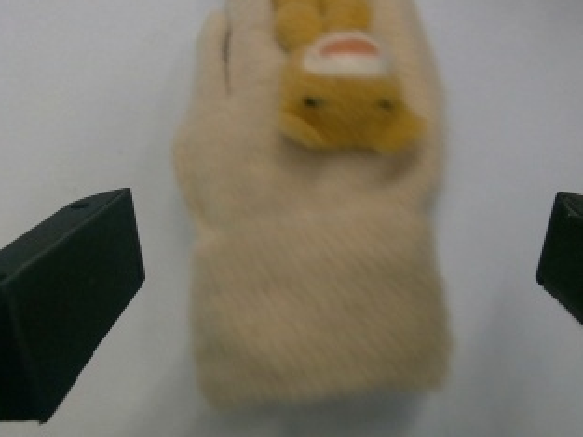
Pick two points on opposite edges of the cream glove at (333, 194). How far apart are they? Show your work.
Real span ≈ 9.9 cm
Edges: (186, 199), (433, 192)
Span in the image = √((433 - 186)² + (199 - 192)²) = 247 px
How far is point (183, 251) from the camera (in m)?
0.16
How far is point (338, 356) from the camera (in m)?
0.12
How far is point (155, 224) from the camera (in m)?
0.16
